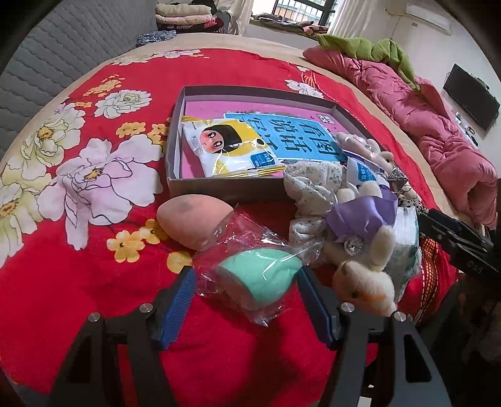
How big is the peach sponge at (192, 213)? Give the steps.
Real span ~ 3.6 cm
Edge pixels: (176, 241), (204, 195)
Apparent span = sqrt((204 - 176)**2 + (241 - 195)**2) = 54 px
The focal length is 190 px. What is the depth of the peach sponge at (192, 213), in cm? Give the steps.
Distance = focal length * real span / apparent span = 190 * 3.6 / 54 = 12.7 cm
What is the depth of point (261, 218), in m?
0.162
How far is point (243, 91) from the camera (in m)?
0.275
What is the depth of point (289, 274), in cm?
11.0
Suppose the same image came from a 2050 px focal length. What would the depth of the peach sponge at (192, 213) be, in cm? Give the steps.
Distance = focal length * real span / apparent span = 2050 * 3.6 / 54 = 136.7 cm
